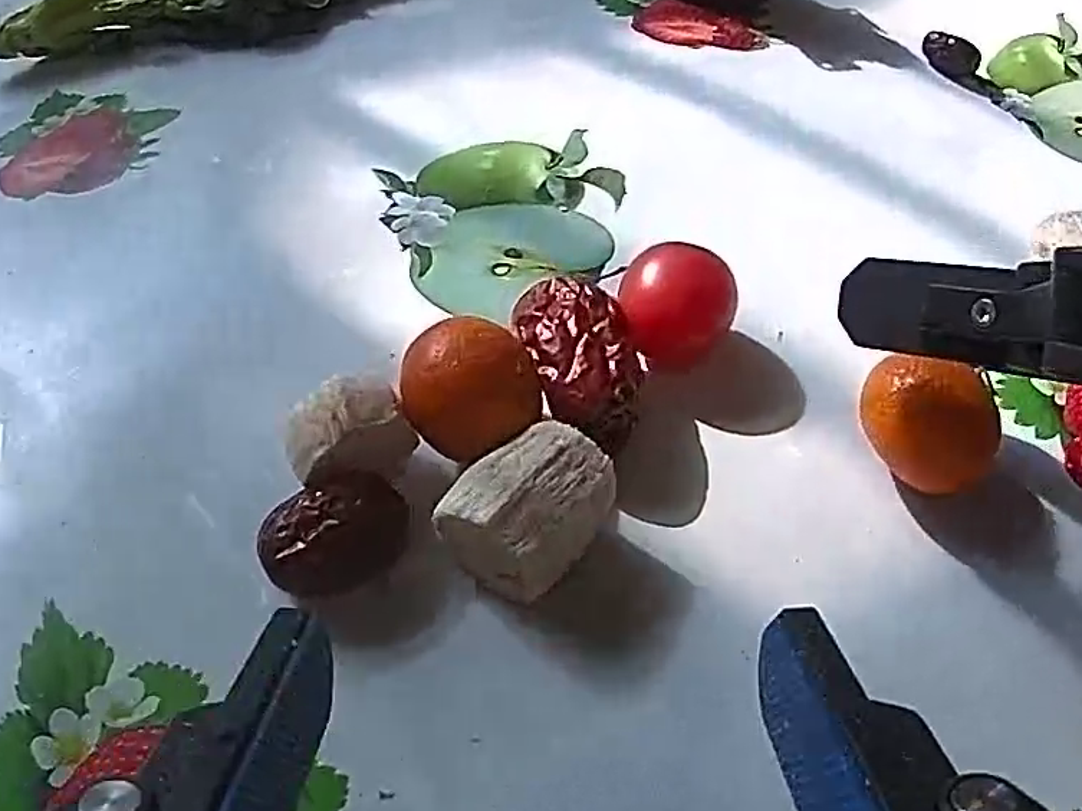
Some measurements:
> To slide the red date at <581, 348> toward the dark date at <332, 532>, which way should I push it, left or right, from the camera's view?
left
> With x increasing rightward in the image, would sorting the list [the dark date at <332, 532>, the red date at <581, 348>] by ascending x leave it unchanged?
yes
